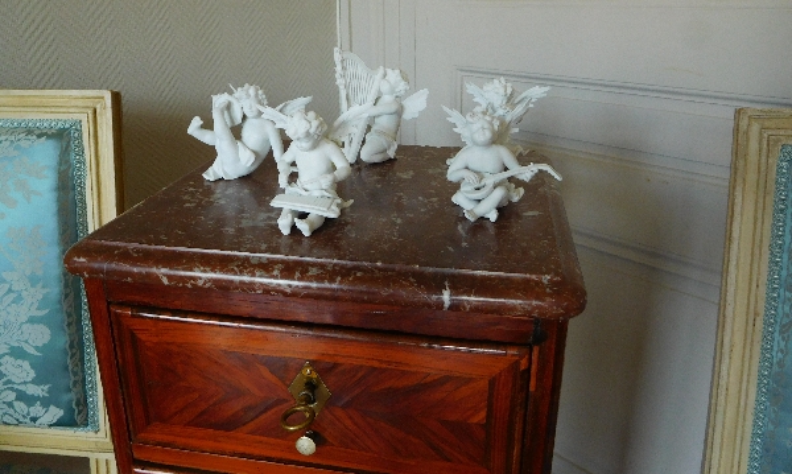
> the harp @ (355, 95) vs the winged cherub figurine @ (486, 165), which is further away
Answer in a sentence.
The harp lies farther out.
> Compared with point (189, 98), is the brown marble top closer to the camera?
Yes.
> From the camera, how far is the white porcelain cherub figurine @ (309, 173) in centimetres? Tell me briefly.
Around 89.6 cm.
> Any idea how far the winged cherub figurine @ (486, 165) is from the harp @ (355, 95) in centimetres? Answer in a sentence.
They're about 22.5 cm apart.
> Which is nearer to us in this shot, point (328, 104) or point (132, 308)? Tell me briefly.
Closer: point (132, 308)
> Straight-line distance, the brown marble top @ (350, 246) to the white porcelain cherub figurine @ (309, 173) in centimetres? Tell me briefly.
Estimated: 9.1 cm.
